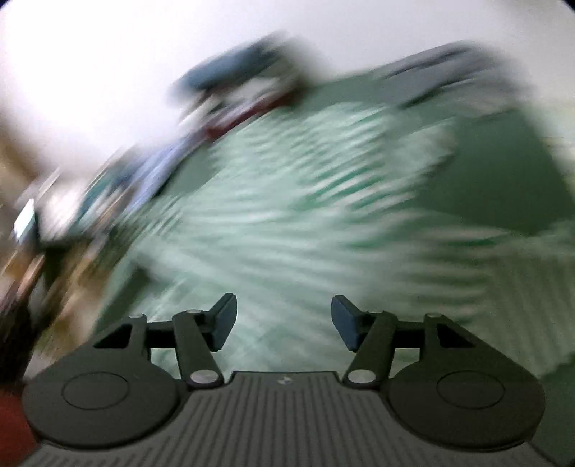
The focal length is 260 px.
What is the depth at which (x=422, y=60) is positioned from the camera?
1.316 ft

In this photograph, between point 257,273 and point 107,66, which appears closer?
point 257,273

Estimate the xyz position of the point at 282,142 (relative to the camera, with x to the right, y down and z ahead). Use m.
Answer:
(-0.004, -0.166, 0.478)

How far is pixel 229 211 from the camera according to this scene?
1.402 feet

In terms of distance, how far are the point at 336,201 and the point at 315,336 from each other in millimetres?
170

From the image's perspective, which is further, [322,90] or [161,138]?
[161,138]

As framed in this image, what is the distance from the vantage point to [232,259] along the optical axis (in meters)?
0.360

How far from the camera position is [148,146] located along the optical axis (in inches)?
40.19

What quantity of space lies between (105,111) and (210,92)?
716mm

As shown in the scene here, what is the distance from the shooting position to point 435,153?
32.2cm

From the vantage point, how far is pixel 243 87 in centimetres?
51.9

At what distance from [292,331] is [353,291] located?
74mm

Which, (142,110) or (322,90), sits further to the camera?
(142,110)

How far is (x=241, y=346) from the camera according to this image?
27.2 centimetres

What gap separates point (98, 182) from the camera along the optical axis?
101.3 cm

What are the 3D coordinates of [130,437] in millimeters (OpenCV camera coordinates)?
(-29, 38, 32)

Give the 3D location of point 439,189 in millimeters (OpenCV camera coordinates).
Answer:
(191, -51, 288)

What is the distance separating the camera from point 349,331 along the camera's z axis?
0.103 meters

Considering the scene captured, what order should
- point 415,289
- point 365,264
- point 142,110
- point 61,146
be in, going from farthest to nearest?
point 61,146
point 142,110
point 365,264
point 415,289

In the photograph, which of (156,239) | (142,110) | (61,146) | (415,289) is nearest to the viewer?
(415,289)

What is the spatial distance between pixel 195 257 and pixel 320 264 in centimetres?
20.4

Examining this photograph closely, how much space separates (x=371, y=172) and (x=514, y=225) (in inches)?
7.79

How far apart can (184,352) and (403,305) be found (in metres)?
0.217
